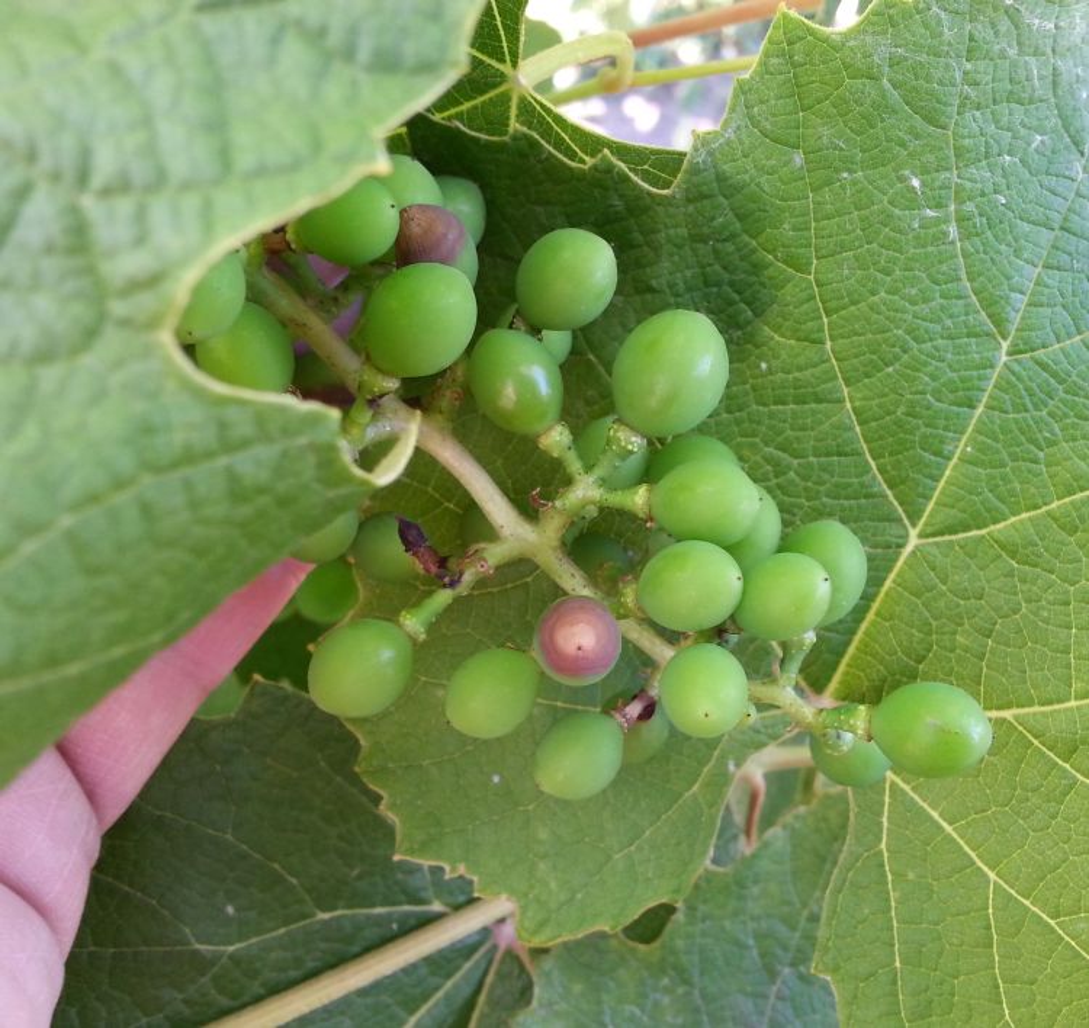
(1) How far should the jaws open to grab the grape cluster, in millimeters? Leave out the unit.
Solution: 58
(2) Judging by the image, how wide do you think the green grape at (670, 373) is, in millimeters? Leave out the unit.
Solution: 12
